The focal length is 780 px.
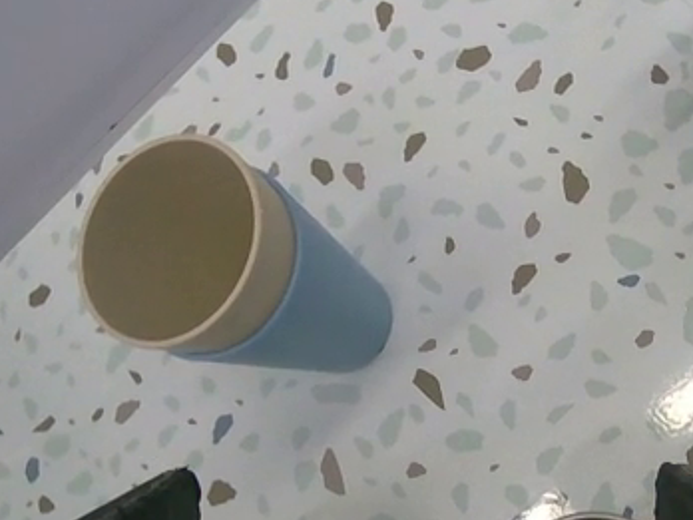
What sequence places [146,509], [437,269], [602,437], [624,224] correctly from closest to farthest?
[146,509], [602,437], [624,224], [437,269]

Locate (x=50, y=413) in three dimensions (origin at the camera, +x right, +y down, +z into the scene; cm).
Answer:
(-19.2, 10.2, 53.5)

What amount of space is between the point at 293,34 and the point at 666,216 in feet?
0.89

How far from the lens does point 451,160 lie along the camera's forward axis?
454mm

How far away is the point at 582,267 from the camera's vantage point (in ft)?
1.32

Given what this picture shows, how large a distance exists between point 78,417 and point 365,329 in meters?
0.22

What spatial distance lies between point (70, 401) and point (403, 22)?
32.1 centimetres

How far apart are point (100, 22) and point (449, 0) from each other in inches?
8.79

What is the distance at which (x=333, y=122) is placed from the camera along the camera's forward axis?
49.8 cm

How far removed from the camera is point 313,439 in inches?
17.47

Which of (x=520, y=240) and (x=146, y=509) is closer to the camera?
(x=146, y=509)

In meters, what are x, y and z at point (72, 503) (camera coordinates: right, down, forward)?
(-0.172, 0.154, 0.507)

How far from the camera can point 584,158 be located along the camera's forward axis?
418mm

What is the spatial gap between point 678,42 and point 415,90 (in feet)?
0.50

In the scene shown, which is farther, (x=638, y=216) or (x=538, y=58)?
(x=538, y=58)

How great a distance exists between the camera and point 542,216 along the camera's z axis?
0.42 meters

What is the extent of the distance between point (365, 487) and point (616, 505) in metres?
0.14

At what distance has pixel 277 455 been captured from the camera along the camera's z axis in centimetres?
45.1

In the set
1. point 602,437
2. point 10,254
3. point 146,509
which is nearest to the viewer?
point 146,509

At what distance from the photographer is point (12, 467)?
0.54 metres

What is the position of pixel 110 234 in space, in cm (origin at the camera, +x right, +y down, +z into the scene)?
(-9.7, -1.0, 34.7)

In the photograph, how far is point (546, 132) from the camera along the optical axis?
43.3 centimetres

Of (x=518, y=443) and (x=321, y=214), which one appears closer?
(x=518, y=443)
